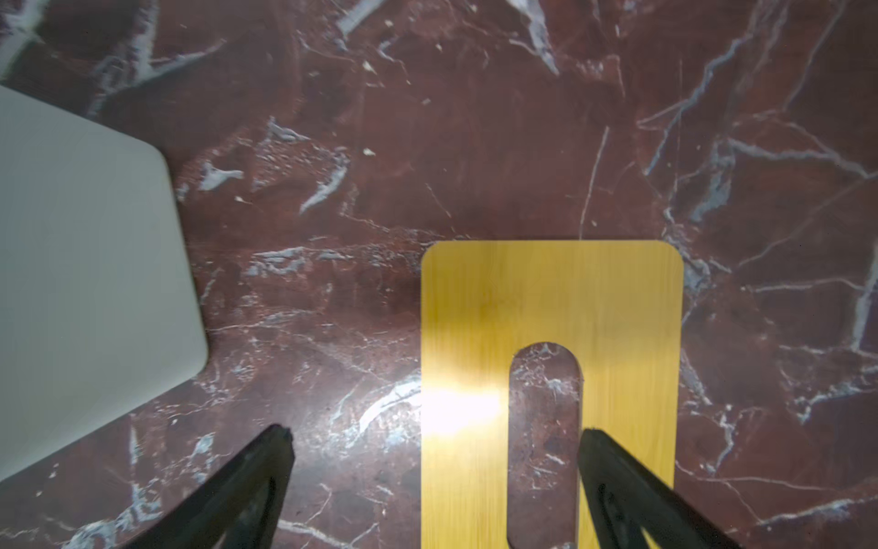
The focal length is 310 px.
Q: find the forward offset of the box @ column 71, row 261 from the fingertips along the tool axis
Answer in a sentence.
A: Looking down the gripper's axis, the fingertips are behind the box @ column 71, row 261 by 4.5 cm.
Q: Give the horizontal offset in the image from the fingertips to the box @ column 71, row 261. Answer in a sentence.
A: Lining my fingers up with the box @ column 71, row 261 takes a sideways move of 14.2 cm left.
